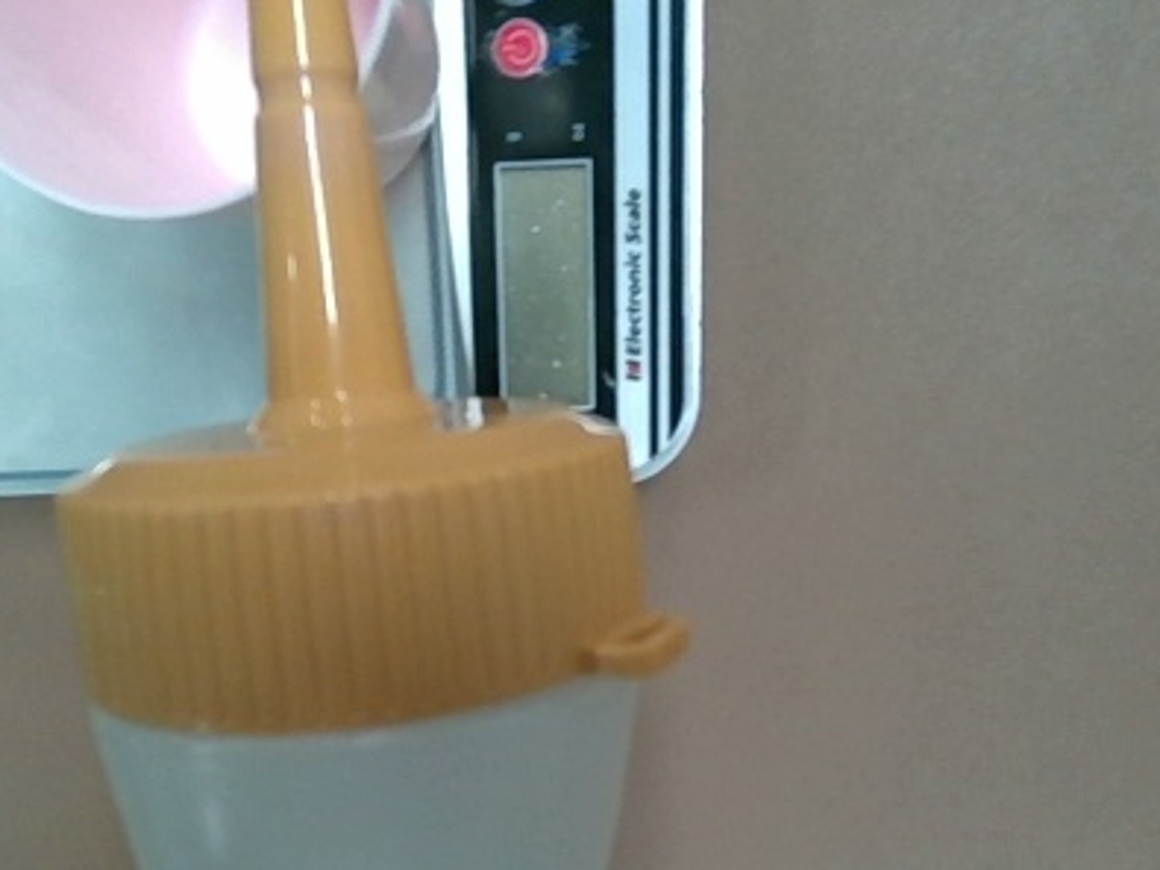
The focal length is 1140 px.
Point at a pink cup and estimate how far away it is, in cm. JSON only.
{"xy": [66, 16], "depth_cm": 19.4}
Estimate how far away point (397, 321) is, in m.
0.116
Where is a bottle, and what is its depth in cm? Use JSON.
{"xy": [371, 636], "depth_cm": 10.2}
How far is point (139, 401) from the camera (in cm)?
26.4
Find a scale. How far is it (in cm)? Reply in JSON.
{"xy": [39, 339], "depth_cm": 26.4}
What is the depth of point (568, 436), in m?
0.110
